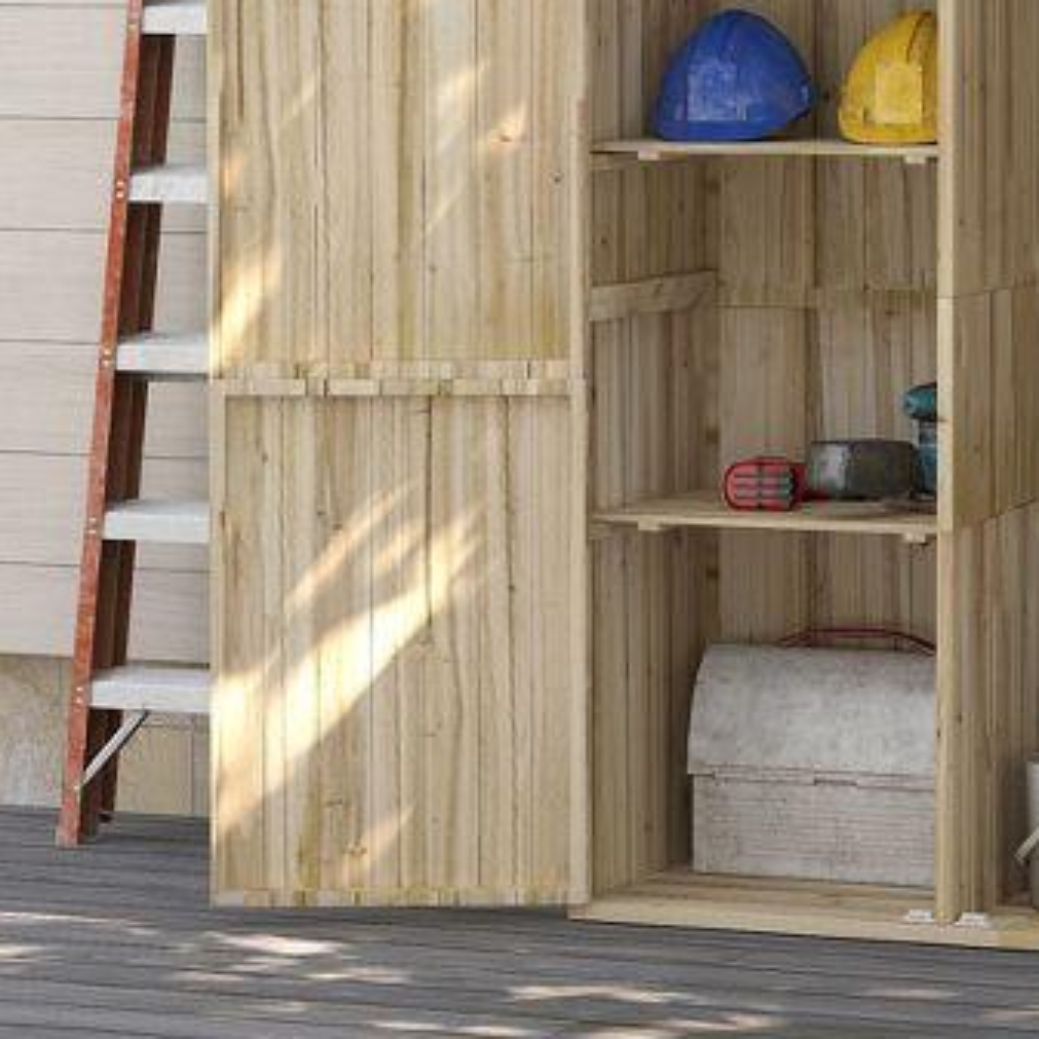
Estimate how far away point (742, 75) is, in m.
6.762
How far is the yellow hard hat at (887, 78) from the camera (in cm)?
669.5
